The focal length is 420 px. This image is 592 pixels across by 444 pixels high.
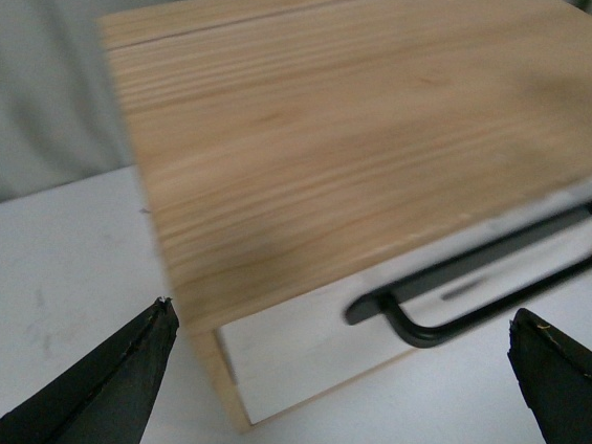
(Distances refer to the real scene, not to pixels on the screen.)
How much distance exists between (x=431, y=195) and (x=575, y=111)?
12.5cm

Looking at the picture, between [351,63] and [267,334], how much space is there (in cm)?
19.1

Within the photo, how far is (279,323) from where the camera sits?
0.633ft

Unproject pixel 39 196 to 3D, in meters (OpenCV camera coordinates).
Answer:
(-0.301, -0.030, 0.487)

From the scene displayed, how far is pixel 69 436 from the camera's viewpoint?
0.064m

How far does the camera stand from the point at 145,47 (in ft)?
0.965

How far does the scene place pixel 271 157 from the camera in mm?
222

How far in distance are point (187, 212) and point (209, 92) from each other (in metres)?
0.098

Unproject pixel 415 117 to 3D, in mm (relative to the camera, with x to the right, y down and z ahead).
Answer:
(71, -62, 246)

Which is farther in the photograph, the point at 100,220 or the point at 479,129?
the point at 100,220

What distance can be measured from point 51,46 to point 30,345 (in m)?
0.267

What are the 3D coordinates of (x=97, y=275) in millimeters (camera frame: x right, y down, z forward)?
(-199, 54, 421)

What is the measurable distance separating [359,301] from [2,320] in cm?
35.7

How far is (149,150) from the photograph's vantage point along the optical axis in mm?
225

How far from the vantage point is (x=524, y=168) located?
21.8 centimetres

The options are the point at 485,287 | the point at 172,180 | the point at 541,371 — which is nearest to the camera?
the point at 541,371

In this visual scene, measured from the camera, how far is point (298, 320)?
0.201m

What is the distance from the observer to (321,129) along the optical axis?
23.8 centimetres

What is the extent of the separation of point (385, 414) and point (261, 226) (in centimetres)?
23.6

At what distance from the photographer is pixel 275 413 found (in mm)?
325

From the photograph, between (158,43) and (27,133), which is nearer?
(158,43)

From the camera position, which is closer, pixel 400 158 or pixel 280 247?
pixel 280 247

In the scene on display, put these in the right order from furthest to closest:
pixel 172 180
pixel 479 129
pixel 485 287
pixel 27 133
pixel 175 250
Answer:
pixel 27 133, pixel 485 287, pixel 479 129, pixel 172 180, pixel 175 250
